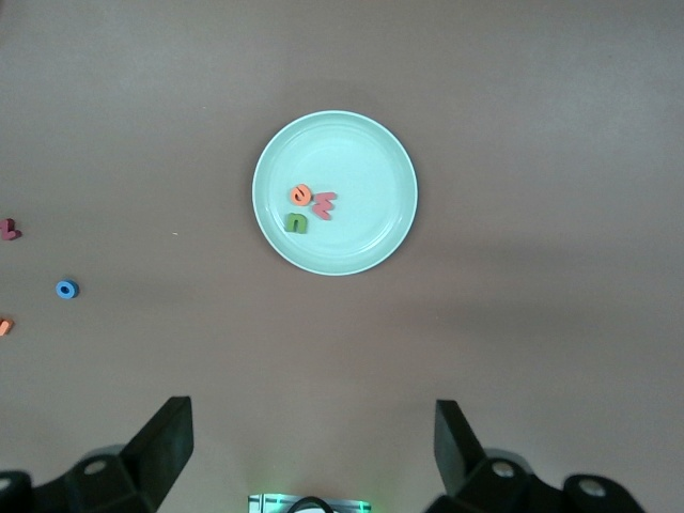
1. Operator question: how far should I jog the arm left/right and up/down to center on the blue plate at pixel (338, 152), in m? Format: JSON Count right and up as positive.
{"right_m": 0.006, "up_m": 0.148}
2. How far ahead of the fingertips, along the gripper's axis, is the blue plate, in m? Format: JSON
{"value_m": 0.357}
